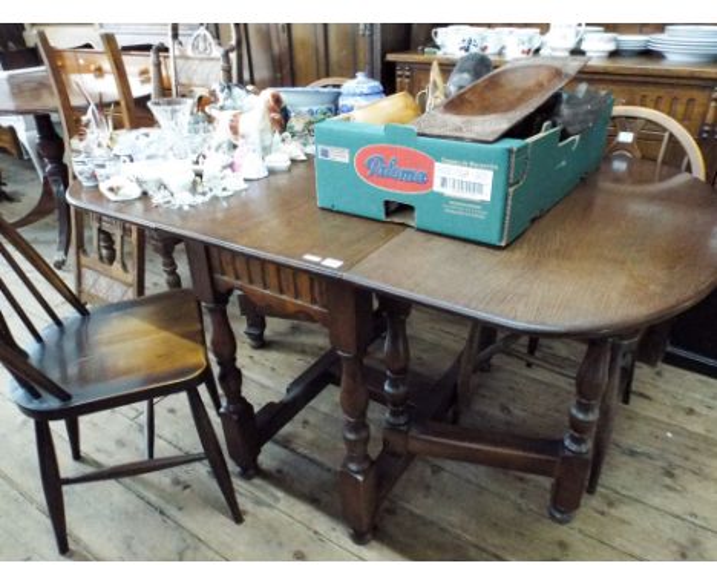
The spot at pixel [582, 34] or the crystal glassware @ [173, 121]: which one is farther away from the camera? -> spot at pixel [582, 34]
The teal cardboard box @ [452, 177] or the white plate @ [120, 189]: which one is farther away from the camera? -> white plate
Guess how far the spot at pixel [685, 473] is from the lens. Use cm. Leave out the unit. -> 194.7
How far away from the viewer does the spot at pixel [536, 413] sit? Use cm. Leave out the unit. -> 217.0
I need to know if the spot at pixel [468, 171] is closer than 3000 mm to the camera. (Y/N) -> Y.
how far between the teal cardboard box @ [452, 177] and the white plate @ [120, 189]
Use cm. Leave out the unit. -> 71.3
